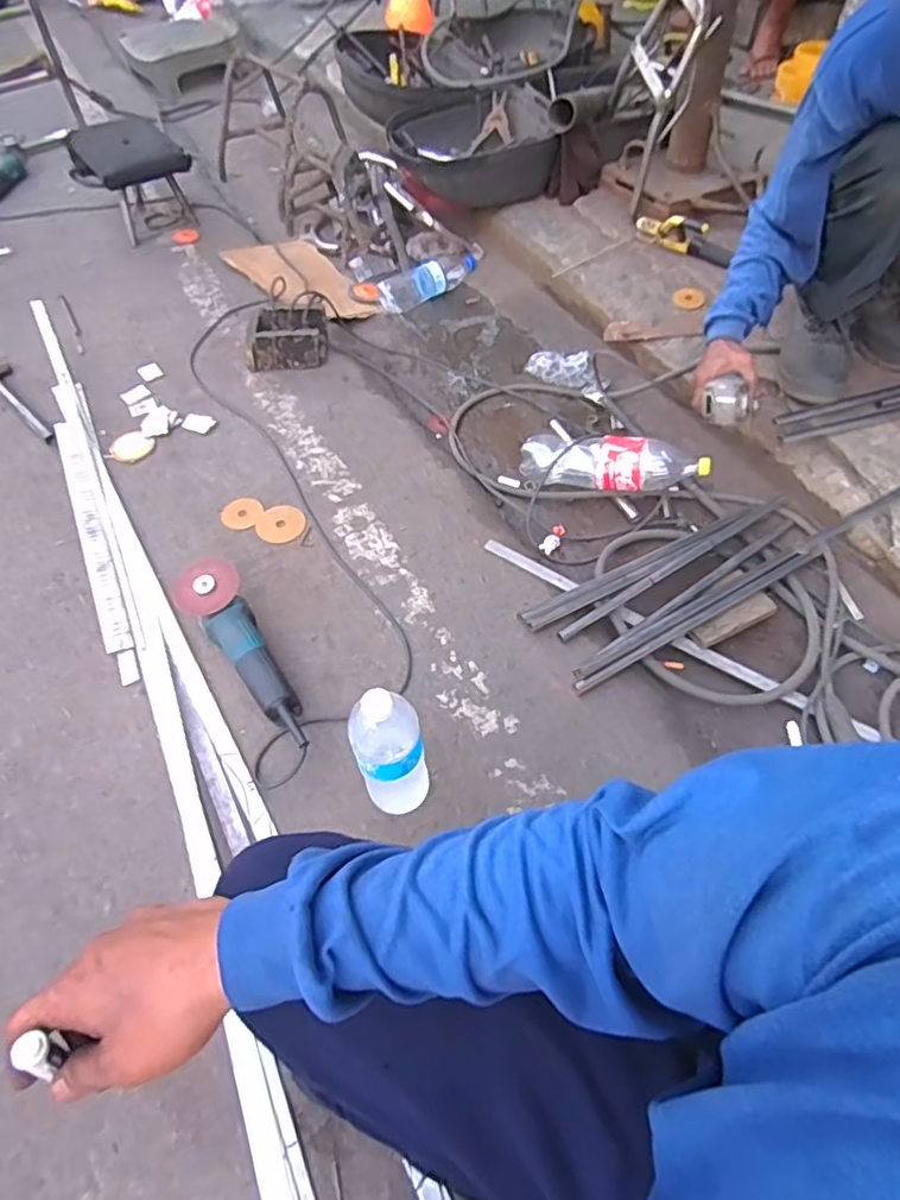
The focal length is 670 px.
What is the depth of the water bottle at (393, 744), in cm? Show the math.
Endpoints: (375, 688), (400, 816)
Physical size ≈ 15.3 cm
Size in the image = √((400 − 375)² + (816 − 688)²) = 130 px
Distance = focal length × physical size / size in the image = 670 × 15.3 / 130 = 78.9 cm
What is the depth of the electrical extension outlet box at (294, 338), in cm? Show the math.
Endpoints: (249, 338), (328, 338)
Physical size ≈ 16.6 cm
Size in the image = 328 − 249 = 79 px
Distance = focal length × physical size / size in the image = 670 × 16.6 / 79 = 140.8 cm
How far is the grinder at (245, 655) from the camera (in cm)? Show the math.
Endpoints: (177, 581), (308, 743)
Physical size ≈ 30.0 cm
Size in the image = √((308 − 177)² + (743 − 581)²) = 208 px
Distance = focal length × physical size / size in the image = 670 × 30.0 / 208 = 96.6 cm
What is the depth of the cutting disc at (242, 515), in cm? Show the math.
Endpoints: (220, 513), (263, 513)
Physical size ≈ 7.5 cm
Size in the image = 263 − 220 = 43 px
Distance = focal length × physical size / size in the image = 670 × 7.5 / 43 = 116.9 cm
